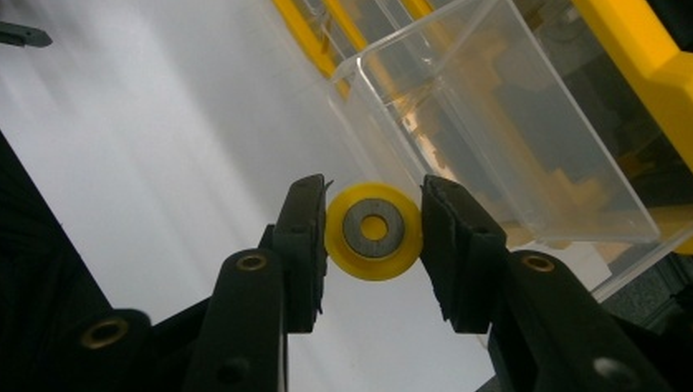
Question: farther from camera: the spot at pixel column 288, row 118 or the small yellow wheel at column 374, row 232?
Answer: spot at pixel column 288, row 118

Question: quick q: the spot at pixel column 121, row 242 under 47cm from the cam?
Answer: Yes

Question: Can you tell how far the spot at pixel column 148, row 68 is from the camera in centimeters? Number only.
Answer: 40.1

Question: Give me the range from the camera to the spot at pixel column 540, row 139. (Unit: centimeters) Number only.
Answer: 16.9

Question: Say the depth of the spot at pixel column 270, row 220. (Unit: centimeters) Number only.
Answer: 40.1

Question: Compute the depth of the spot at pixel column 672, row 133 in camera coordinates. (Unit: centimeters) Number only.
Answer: 12.9

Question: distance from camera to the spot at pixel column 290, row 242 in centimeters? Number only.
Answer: 7.5

